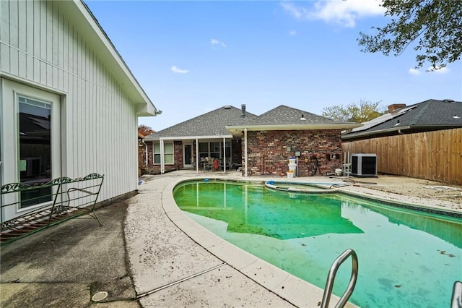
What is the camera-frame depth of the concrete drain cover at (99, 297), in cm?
191.7
